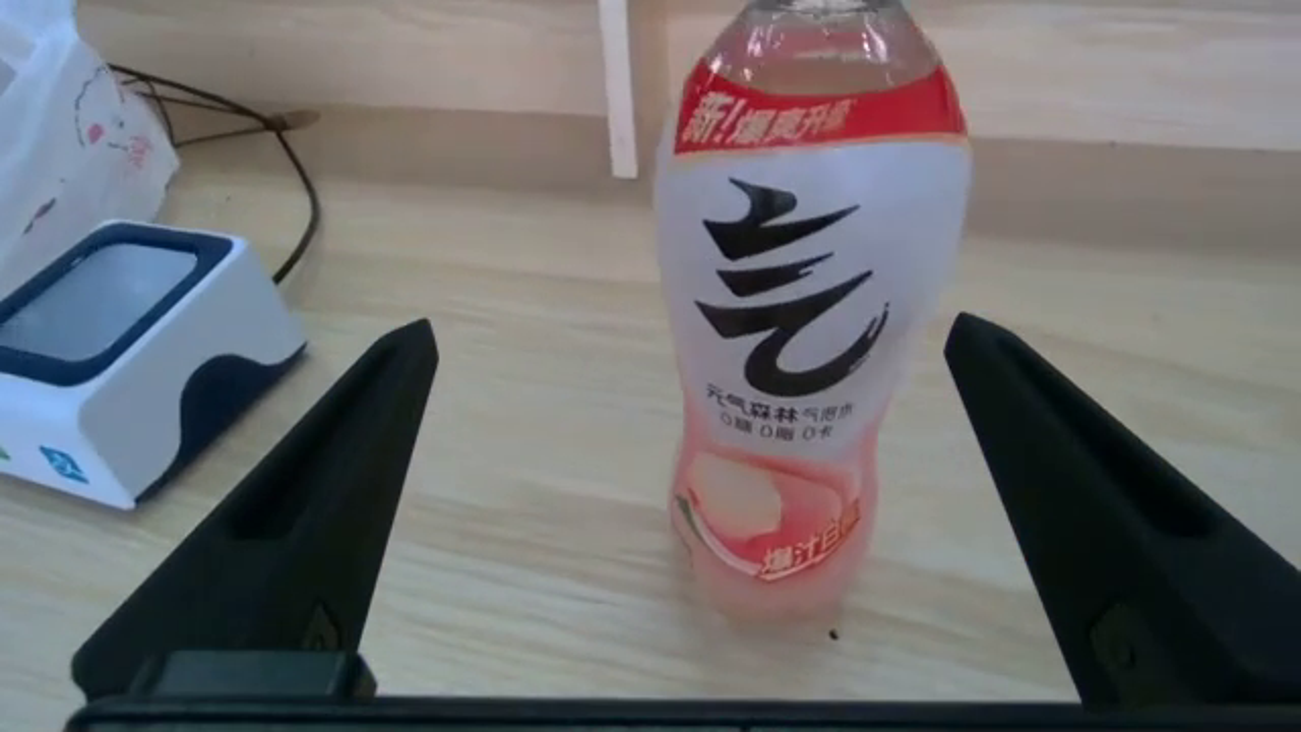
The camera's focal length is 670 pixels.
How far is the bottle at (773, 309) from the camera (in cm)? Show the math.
Actual span ≈ 5.3 cm
Opposite edges: (669, 309), (930, 309)
Span in pixels = 930 − 669 = 261 px
Distance from the camera = focal length × actual span / span in pixels = 670 × 5.3 / 261 = 13.6 cm
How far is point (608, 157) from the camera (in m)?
0.490
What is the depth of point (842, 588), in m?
0.214
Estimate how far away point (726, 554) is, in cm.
19.6
